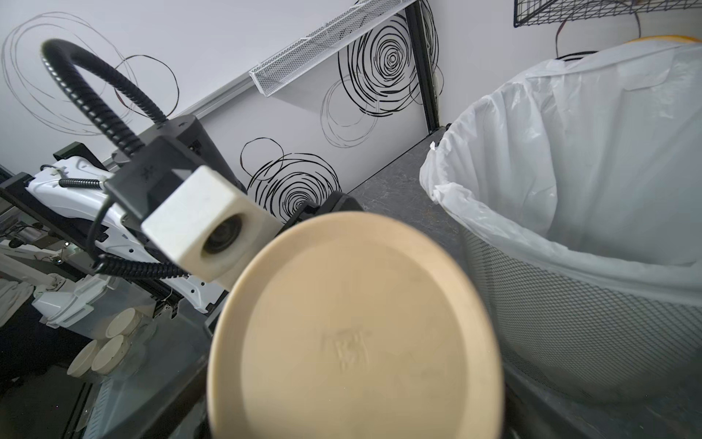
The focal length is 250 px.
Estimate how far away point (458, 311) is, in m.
0.068
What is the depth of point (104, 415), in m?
0.579
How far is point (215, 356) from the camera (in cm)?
6.8
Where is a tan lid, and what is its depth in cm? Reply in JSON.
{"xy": [371, 323], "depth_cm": 7.1}
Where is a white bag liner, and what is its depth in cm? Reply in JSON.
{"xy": [576, 150], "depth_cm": 29.3}
